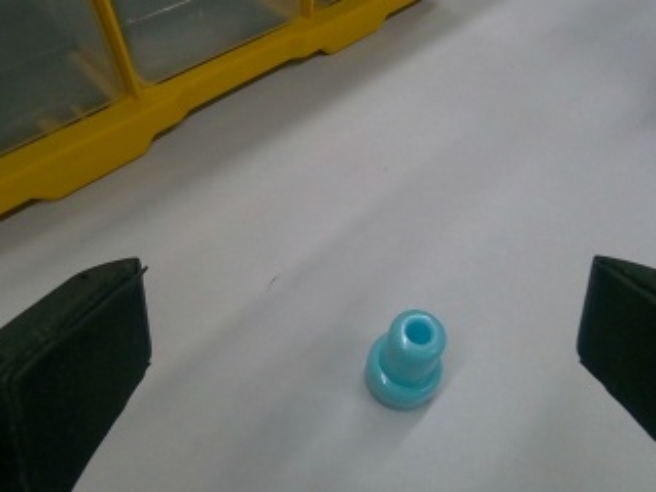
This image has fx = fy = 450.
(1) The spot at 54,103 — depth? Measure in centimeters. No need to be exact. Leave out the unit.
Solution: 20
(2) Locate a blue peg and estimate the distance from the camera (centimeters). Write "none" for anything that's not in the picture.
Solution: 406,361, 14 cm
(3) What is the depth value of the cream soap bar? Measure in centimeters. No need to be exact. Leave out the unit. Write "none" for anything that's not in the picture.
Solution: none
